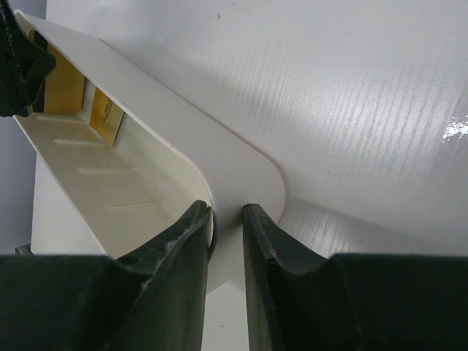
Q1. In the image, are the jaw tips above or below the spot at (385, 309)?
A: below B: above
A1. B

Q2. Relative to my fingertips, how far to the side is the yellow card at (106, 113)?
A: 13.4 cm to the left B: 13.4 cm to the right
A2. A

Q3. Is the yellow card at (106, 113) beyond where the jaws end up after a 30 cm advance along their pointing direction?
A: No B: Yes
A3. A

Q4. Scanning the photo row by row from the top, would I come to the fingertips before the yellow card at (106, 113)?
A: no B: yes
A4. A

